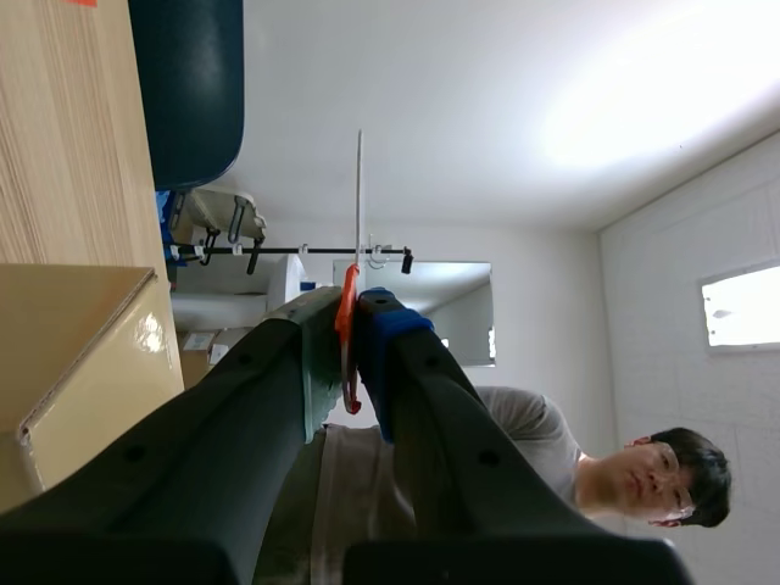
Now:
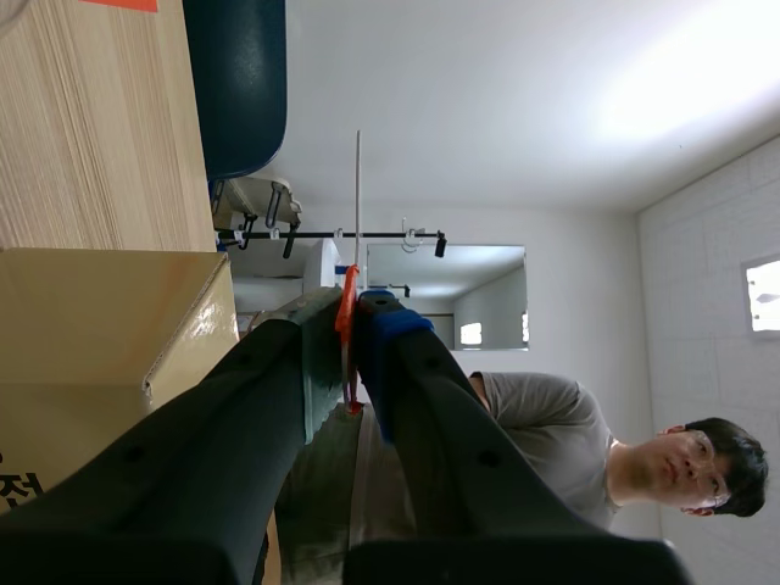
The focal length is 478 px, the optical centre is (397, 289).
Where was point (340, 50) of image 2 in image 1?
[305, 64]
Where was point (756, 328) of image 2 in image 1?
[712, 343]
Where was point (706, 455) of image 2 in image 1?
[669, 468]
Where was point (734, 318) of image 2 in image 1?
[692, 334]
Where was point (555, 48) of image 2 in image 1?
[518, 68]
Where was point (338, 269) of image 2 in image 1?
[303, 286]
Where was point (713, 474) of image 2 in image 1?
[677, 487]
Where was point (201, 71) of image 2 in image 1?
[150, 75]
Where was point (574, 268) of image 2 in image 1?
[539, 285]
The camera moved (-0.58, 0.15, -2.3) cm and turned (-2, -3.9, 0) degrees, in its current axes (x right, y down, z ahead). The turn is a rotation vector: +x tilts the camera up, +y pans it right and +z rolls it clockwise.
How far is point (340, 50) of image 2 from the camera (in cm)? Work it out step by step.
Match in image 1: (305, 64)
Lens distortion: small
With the camera's turn undone = (305, 64) rotated by (2, 3.9, 0) degrees = (337, 46)
Shift in y = 46 - 50 = -4 px, too small to triangulate
Depth by eye ~ 138.5 cm
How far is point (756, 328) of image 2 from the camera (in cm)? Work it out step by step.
Match in image 1: (712, 343)
Lens distortion: small
With the camera's turn undone = (712, 343) rotated by (2, 3.9, 0) degrees = (760, 328)
Shift in x = 760 - 756 = 4 px, too small to triangulate
Depth by eye ~ 189.1 cm
